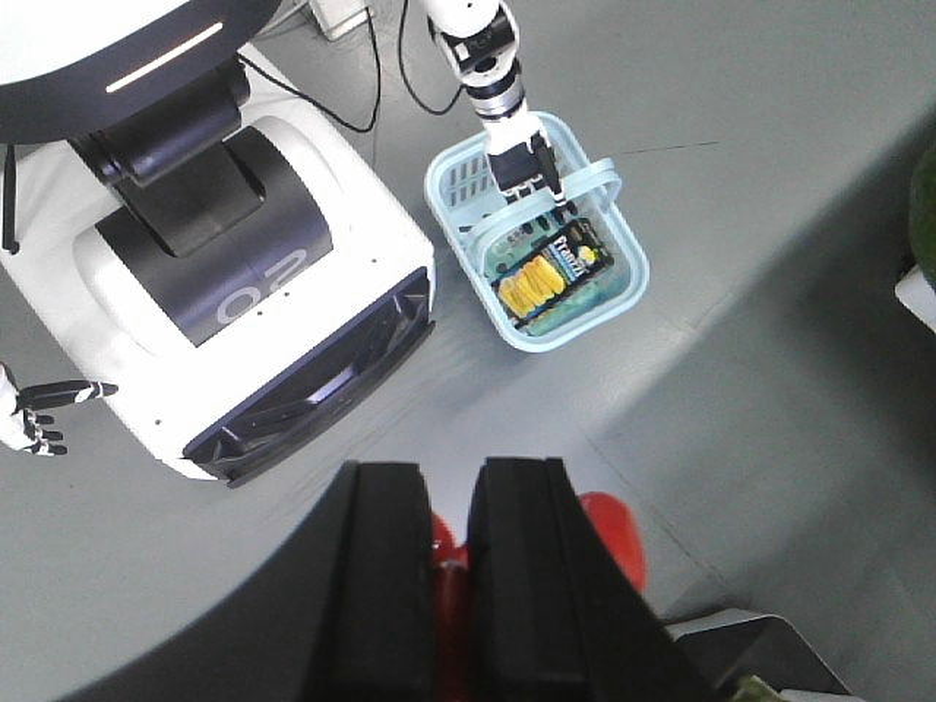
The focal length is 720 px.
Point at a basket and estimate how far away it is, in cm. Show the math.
Pixel: (622, 269)
Edge pixels: (462, 269), (620, 186)
Span in the image = √((620 - 462)² + (269 - 186)²) = 178 px
Actual span ≈ 24.2 cm
Depth = focal length × actual span / span in the image = 720 × 24.2 / 178 = 97.9 cm
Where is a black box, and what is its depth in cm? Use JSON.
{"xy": [549, 277], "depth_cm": 102.8}
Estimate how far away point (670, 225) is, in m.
1.286
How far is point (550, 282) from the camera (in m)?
1.028
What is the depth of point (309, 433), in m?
1.068
